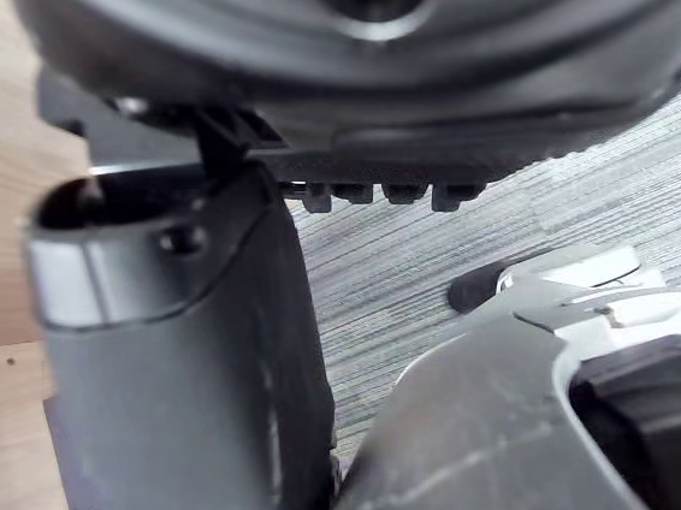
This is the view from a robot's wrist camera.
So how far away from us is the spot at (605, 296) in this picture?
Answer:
8.2 cm, roughly.
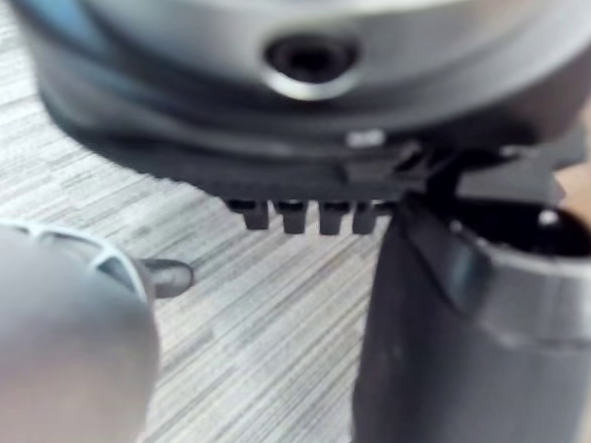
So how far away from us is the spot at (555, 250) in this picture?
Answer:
4.4 cm, roughly.
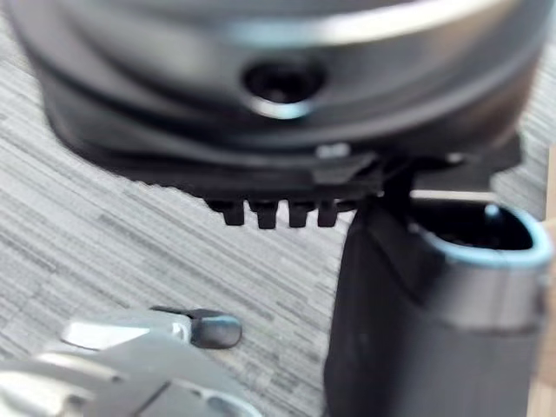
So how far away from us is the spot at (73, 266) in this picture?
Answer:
50.4 cm, roughly.
